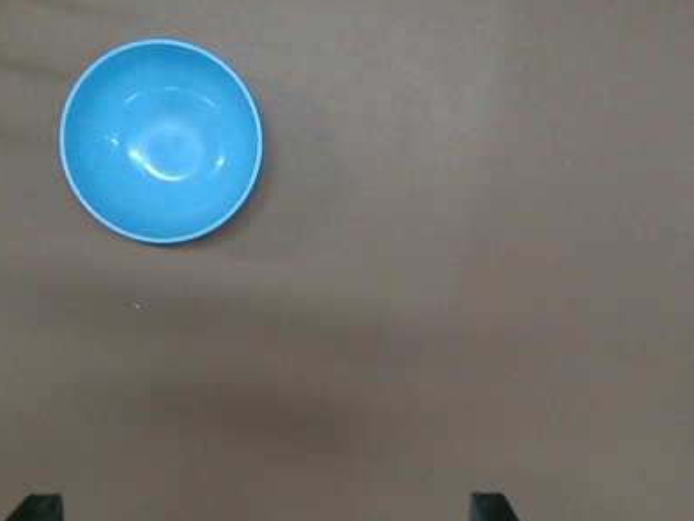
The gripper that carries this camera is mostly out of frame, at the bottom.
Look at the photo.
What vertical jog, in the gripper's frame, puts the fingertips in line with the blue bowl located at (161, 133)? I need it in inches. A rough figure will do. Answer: Up: 5 in.
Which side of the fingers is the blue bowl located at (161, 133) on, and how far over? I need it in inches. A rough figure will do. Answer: Left: 4 in.
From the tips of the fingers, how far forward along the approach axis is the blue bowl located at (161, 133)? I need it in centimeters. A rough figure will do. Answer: Approximately 34 cm.
